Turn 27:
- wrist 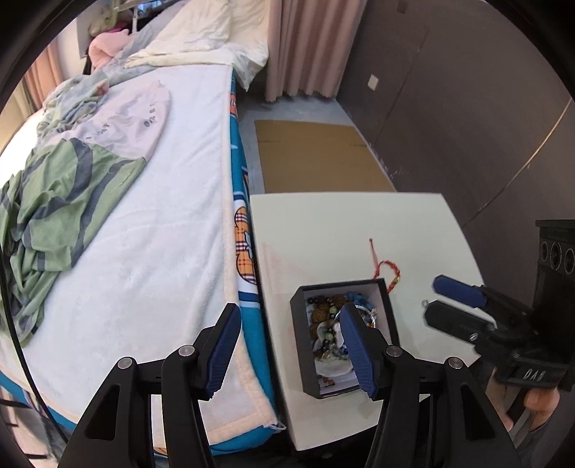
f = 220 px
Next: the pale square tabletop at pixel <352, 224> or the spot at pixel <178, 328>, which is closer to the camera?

spot at pixel <178, 328>

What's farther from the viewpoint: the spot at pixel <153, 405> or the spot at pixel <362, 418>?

spot at pixel <362, 418>

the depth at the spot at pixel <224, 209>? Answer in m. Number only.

0.317

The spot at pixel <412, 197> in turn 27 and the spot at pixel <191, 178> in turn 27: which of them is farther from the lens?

spot at pixel <412, 197> in turn 27

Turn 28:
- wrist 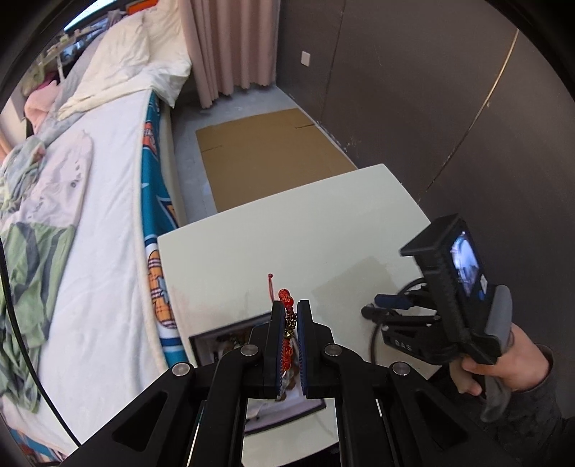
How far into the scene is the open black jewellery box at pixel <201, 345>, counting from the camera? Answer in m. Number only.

0.207

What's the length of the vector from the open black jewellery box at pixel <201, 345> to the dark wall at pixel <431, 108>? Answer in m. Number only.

0.846

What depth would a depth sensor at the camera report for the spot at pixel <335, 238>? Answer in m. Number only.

0.322

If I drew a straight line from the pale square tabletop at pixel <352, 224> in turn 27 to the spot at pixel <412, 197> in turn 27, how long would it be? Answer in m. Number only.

0.184

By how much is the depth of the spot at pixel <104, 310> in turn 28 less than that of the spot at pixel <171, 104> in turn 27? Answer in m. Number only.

0.215

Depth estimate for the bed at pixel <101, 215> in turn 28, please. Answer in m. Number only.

0.308

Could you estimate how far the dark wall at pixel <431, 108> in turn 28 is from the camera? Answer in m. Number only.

0.500

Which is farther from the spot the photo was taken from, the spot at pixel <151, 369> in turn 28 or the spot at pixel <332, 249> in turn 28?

spot at pixel <332, 249> in turn 28

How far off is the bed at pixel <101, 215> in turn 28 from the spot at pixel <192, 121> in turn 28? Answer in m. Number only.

1.152

